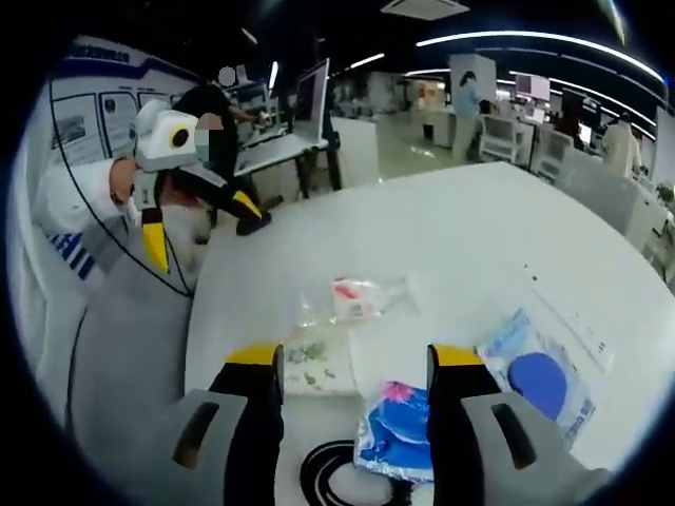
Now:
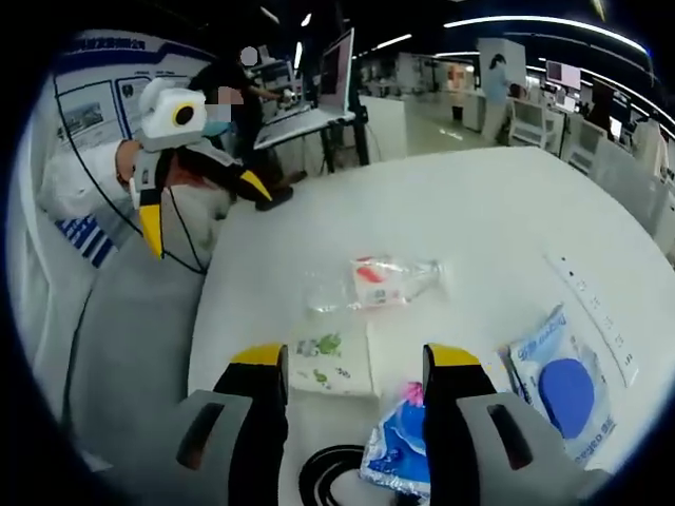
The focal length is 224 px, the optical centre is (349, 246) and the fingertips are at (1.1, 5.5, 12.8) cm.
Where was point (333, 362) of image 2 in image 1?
[320, 366]
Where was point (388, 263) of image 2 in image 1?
[363, 280]
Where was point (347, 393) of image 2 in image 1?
[334, 392]
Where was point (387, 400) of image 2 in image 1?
[369, 397]
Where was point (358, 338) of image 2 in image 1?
[340, 346]
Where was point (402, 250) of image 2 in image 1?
[375, 269]
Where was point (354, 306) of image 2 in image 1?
[334, 319]
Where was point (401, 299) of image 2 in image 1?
[375, 312]
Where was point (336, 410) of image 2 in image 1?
[326, 408]
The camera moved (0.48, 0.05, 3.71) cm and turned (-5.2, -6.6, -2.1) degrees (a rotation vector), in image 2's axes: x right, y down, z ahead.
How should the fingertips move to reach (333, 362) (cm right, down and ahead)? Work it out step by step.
Match in image 1: (320, 366)
Lens distortion: too large to triangulate
Estimated depth ~ 16.7 cm
Right of the camera ~ -1.3 cm
Down from the camera ~ 9.6 cm
Offset = (right, down, depth) - fingertips = (-1.3, 9.6, 16.7) - (1.1, 5.5, 12.8) = (-2.4, 4.1, 3.9) cm
Between the fingers? no
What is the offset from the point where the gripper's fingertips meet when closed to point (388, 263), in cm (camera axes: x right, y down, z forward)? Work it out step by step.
Match in image 1: (363, 280)
Lens distortion: small
Corrected for the turn = (363, 280) rotated by (5.2, 6.6, 2.1) degrees = (388, 261)
Parallax in y = 261 - 263 = -2 px, too small to triangulate
Estimated depth ~ 24.5 cm
Right of the camera = (x - centre x) * depth / focal length = (388 - 349) * 24.5 / 224 = 4.3 cm
Down from the camera = (y - centre y) * depth / focal length = (263 - 246) * 24.5 / 224 = 1.9 cm
Offset = (right, down, depth) - fingertips = (4.3, 1.9, 24.5) - (1.1, 5.5, 12.8) = (3.2, -3.6, 11.7) cm
Between the fingers? no
